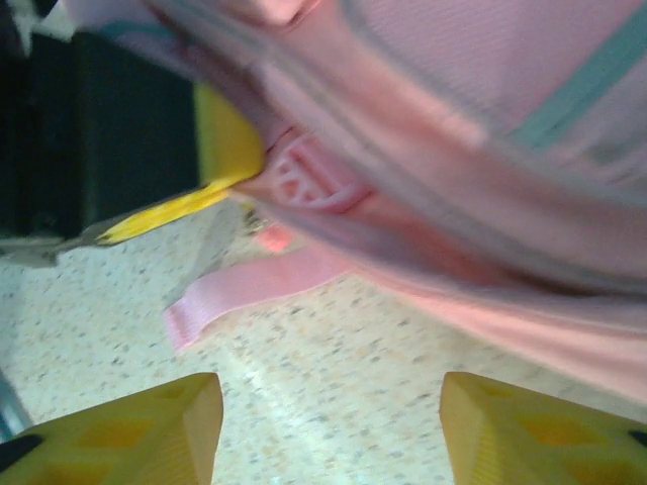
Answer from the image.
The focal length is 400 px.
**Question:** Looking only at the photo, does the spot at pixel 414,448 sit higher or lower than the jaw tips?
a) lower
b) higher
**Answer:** a

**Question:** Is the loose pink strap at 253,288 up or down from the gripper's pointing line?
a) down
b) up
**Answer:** a

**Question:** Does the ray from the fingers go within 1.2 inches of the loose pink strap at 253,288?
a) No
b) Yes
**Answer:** a

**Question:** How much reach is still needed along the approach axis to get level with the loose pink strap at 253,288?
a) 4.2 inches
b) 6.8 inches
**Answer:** a

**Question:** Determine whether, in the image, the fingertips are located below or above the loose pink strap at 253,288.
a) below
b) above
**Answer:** a

